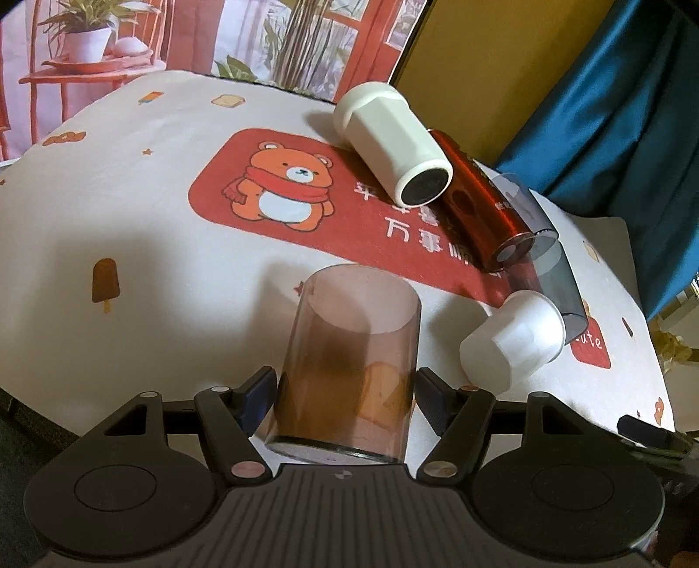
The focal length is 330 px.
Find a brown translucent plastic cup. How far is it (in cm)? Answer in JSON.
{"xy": [343, 407], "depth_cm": 11.5}
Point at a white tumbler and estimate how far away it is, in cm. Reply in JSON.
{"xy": [372, 117], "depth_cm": 29.7}
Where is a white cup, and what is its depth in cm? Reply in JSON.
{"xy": [523, 336], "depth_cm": 19.5}
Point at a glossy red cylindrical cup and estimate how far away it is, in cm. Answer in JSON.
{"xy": [496, 235], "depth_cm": 28.0}
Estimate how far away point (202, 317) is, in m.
0.188
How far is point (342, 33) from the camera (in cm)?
49.5
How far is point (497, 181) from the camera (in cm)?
33.1
